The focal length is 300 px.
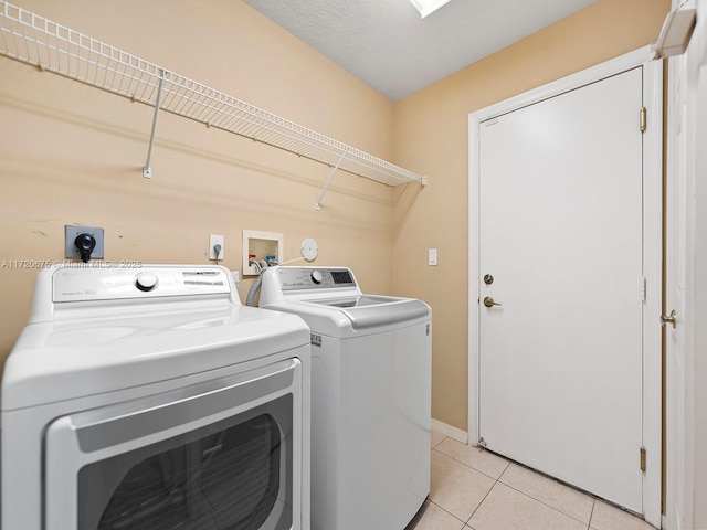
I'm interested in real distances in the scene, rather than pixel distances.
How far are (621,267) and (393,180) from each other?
154 cm

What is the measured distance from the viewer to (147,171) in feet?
4.18

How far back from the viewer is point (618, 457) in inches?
57.9

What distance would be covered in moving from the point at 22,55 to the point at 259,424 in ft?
4.89

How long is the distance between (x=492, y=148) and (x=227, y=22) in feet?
5.47

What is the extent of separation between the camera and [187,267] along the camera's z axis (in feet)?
3.99

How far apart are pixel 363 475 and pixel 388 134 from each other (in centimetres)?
237

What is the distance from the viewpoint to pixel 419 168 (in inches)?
91.6

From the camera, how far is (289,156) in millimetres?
1796

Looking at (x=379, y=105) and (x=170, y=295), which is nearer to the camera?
(x=170, y=295)

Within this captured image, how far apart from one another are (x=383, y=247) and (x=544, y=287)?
1156mm

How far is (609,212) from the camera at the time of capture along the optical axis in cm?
151

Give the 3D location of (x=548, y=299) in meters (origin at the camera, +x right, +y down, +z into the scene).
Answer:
(1.12, 0.20, 1.69)

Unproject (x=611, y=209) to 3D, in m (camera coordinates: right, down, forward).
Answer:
(1.31, -0.28, 1.50)

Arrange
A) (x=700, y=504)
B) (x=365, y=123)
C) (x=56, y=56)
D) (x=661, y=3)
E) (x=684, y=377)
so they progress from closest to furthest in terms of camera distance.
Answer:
(x=700, y=504), (x=684, y=377), (x=56, y=56), (x=661, y=3), (x=365, y=123)

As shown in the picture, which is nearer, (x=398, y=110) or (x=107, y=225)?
(x=107, y=225)

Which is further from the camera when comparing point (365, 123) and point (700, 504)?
point (365, 123)

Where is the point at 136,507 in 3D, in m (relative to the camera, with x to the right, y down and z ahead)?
(-0.45, 0.51, 0.62)

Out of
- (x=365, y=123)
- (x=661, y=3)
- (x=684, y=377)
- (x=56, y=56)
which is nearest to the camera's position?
(x=684, y=377)

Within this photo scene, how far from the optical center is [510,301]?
1830mm

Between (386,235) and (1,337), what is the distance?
2.13 metres

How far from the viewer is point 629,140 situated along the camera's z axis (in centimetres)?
145

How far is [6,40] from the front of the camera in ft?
3.28
